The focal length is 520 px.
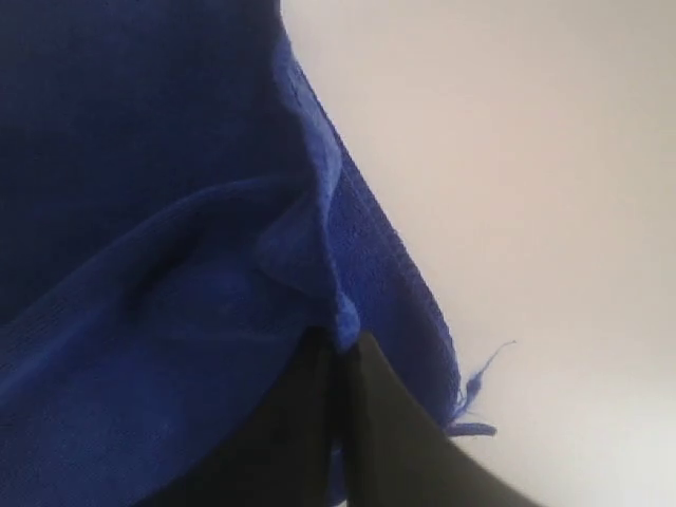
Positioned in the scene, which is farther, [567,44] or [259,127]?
[567,44]

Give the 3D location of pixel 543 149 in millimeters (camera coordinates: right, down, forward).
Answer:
(99, -39, 250)

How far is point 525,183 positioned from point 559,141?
0.098 feet

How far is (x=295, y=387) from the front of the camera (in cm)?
8.9

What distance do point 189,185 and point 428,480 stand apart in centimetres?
15.6

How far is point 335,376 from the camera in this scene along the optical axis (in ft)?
0.34

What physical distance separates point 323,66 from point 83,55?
9.6 cm

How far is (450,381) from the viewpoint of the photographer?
0.21m

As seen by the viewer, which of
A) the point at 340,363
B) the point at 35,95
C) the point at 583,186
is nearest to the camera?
the point at 340,363

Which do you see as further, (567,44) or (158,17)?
(567,44)

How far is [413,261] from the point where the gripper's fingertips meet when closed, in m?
0.11

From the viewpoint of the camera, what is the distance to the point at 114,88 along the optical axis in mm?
201

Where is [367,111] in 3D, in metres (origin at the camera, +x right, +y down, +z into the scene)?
(0.014, -0.054, 0.233)

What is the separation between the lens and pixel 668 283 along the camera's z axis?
0.25 meters

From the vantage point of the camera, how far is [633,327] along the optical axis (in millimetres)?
244

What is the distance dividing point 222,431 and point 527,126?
19.0cm

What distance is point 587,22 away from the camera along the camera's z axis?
0.27 meters

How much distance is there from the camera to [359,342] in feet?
0.35

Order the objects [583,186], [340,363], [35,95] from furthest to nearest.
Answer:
[583,186] → [35,95] → [340,363]

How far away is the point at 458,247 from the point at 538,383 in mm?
68

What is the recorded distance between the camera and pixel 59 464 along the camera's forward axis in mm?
164

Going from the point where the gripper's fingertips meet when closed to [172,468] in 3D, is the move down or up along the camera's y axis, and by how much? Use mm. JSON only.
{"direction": "down", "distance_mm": 45}

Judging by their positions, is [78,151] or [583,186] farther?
[583,186]

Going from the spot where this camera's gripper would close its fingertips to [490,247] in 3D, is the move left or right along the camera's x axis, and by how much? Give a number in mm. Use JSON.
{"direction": "right", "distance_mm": 70}

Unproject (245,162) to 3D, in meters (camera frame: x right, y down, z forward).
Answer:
(-0.035, -0.027, 0.200)

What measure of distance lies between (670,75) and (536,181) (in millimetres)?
105

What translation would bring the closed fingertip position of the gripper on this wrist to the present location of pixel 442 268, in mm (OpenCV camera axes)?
(47, -16, 107)
